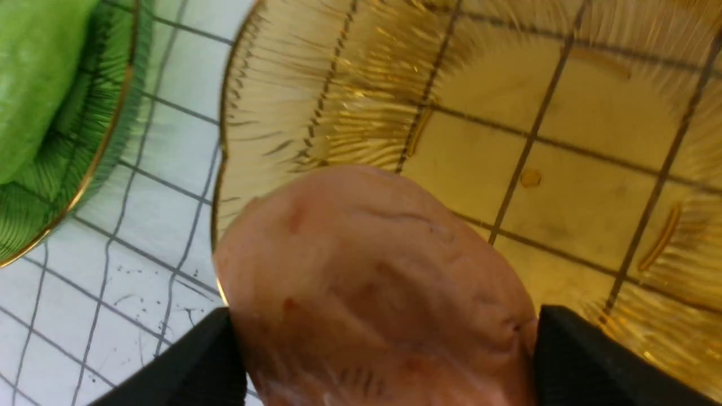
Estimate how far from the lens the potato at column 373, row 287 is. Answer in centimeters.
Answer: Estimated at 9.8 cm.
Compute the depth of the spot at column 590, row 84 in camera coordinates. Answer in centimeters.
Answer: Looks like 19.1 cm.
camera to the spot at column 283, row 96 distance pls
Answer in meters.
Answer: I'd estimate 0.226 m.
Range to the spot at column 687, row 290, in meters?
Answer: The spot at column 687, row 290 sits about 0.178 m away.
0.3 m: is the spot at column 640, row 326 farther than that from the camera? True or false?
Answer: false
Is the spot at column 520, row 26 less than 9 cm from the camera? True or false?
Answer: false
